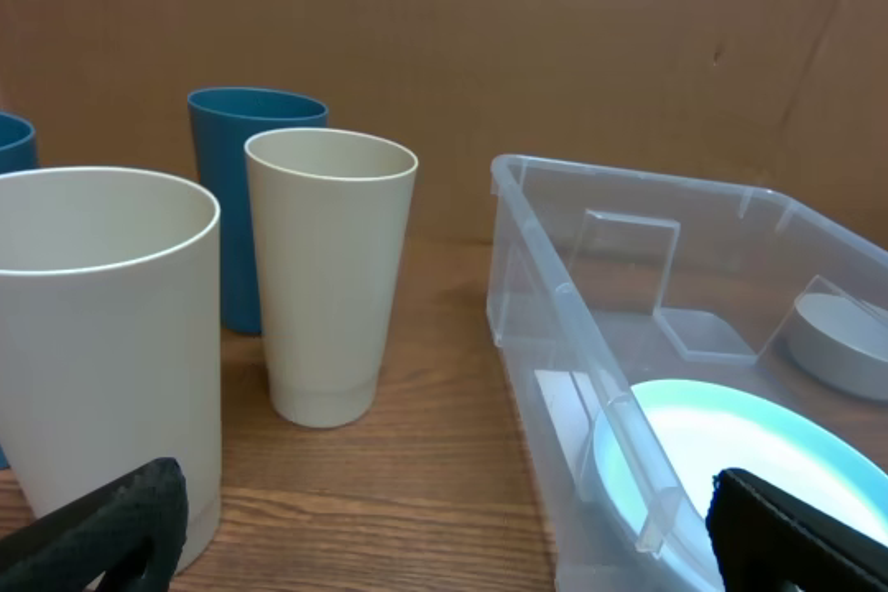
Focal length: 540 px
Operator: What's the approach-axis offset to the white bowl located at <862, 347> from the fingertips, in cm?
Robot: 26.3 cm
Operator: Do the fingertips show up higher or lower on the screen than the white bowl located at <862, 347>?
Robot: lower
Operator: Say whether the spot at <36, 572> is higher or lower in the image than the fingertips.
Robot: lower
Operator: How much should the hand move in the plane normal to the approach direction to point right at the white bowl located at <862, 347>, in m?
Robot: 0.302 m right and 0.132 m down
